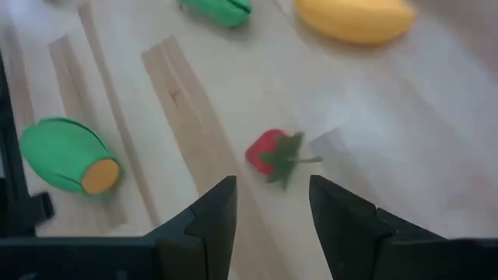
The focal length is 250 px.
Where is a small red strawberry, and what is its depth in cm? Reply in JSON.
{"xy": [272, 152], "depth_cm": 16.7}
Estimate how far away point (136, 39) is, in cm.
24.5
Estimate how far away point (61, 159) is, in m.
0.176
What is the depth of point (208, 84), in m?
0.217
